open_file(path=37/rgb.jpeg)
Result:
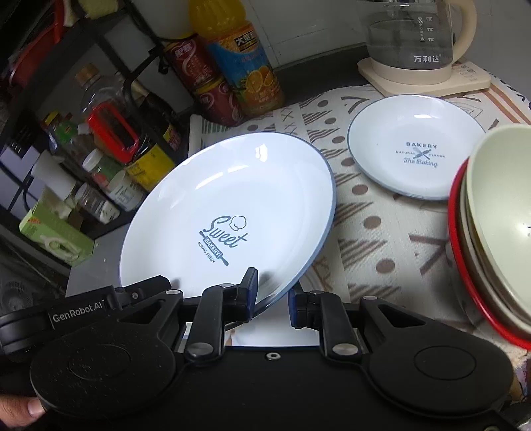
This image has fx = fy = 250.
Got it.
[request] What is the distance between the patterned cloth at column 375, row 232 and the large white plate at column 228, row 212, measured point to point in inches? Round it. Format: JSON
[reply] {"answer_in": 5}
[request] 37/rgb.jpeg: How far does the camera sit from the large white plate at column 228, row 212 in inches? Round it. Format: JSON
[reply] {"answer_in": 8}
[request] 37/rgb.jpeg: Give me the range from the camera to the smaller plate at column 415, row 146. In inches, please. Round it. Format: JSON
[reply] {"answer_in": 10}
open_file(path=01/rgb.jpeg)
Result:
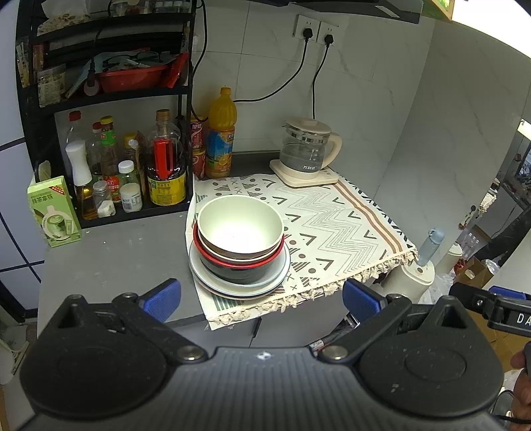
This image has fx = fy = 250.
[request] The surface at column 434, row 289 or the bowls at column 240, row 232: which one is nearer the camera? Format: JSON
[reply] {"answer": "bowls at column 240, row 232"}
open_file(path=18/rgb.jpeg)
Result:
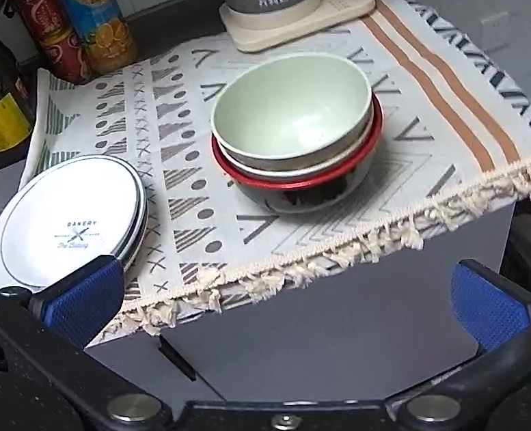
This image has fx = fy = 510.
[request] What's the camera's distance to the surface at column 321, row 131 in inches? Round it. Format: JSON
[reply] {"answer_in": 21}
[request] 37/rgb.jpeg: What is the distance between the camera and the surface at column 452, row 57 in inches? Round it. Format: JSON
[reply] {"answer_in": 9}
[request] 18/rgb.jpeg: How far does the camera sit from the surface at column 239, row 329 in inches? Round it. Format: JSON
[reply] {"answer_in": 24}
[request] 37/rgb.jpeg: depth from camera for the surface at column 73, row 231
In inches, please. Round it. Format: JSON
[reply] {"answer_in": 15}
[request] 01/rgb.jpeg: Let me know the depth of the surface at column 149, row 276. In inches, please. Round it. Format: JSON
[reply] {"answer_in": 18}
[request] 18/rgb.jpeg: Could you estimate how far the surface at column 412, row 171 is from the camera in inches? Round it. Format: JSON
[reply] {"answer_in": 20}
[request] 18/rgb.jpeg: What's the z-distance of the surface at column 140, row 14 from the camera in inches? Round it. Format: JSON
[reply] {"answer_in": 31}
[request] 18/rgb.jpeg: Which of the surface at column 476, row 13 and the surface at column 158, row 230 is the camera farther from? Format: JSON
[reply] {"answer": "surface at column 476, row 13"}
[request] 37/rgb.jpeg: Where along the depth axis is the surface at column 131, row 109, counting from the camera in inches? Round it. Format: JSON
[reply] {"answer_in": 9}
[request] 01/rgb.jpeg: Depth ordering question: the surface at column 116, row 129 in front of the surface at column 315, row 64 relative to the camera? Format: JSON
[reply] {"answer": true}
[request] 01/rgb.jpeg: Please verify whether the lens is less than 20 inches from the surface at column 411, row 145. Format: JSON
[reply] {"answer": false}
